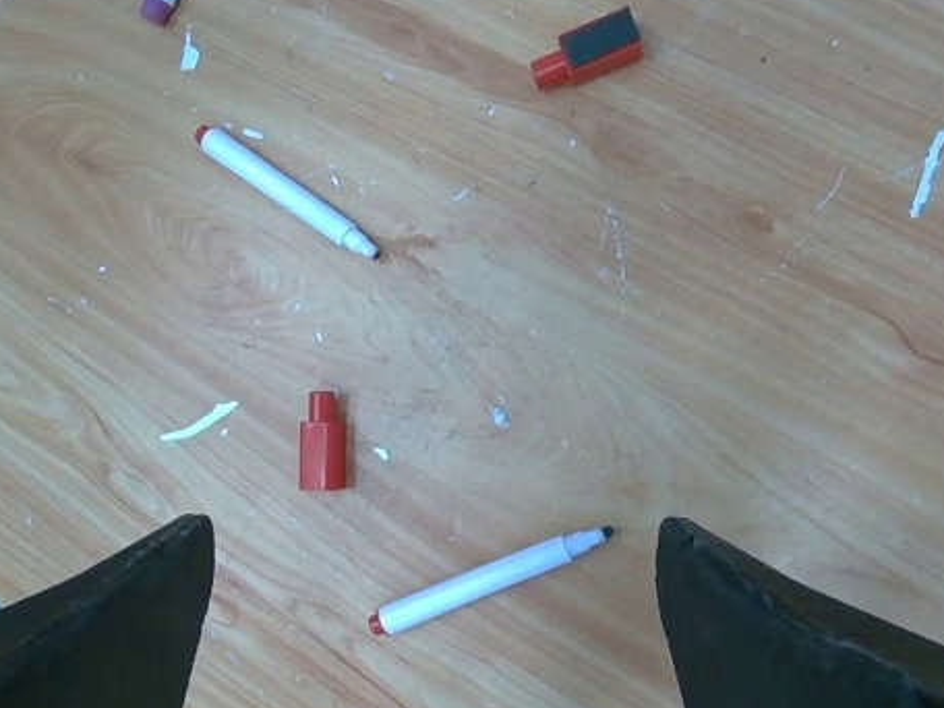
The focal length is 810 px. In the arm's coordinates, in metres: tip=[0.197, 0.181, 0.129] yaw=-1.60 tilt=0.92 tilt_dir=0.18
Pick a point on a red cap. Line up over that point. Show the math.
Red cap: at (323, 437)
Where the gripper would land: (514, 498)
Gap right in the image ≈ -0.064 m
Gap up in the image ≈ 0.020 m
Image right, in the arm's axes = (cos(yaw), sin(yaw)) = (cos(-1.60), sin(-1.60)) = (-0.029, -1.000)
Image up, in the arm's axes = (-sin(yaw), cos(yaw)) = (1.000, -0.029)
Move = gap right × image right + gap up × image up = -0.064 × (-0.029, -1.000) + 0.020 × (1.000, -0.029) = (0.022, 0.063) m
Goal = tip + move = (0.197, 0.181) + (0.022, 0.063) = (0.219, 0.244) m
Distance to move = √(0.022² + 0.063²) = 0.067 m
Already lined up (within 0.02 m)? 0.067 ≥ 0.02, so no
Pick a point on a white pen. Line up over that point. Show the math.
White pen: at (497, 576)
Where the gripper would land: (514, 498)
Gap right in the image ≈ -0.004 m
Gap up in the image ≈ -0.024 m
Image right, in the arm's axes = (cos(yaw), sin(yaw)) = (cos(-1.60), sin(-1.60)) = (-0.029, -1.000)
Image up, in the arm's axes = (-sin(yaw), cos(yaw)) = (1.000, -0.029)
Move = gap right × image right + gap up × image up = -0.004 × (-0.029, -1.000) + (-0.024) × (1.000, -0.029) = (-0.024, 0.005) m
Goal = tip + move = (0.197, 0.181) + (-0.024, 0.005) = (0.173, 0.186) m
Distance to move = √((-0.024)² + 0.005²) = 0.025 m
Already lined up (within 0.02 m)? 0.025 ≥ 0.02, so no
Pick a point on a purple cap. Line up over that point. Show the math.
Purple cap: at (158, 9)
Where the gripper would land: (514, 498)
Gap right in the image ≈ -0.130 m
Gap up in the image ≈ 0.178 m
Image right, in the arm's axes = (cos(yaw), sin(yaw)) = (cos(-1.60), sin(-1.60)) = (-0.029, -1.000)
Image up, in the arm's axes = (-sin(yaw), cos(yaw)) = (1.000, -0.029)
Move = gap right × image right + gap up × image up = -0.130 × (-0.029, -1.000) + 0.178 × (1.000, -0.029) = (0.182, 0.125) m
Goal = tip + move = (0.197, 0.181) + (0.182, 0.125) = (0.379, 0.306) m
Distance to move = √(0.182² + 0.125²) = 0.221 m
Already lined up (within 0.02 m)? 0.221 ≥ 0.02, so no
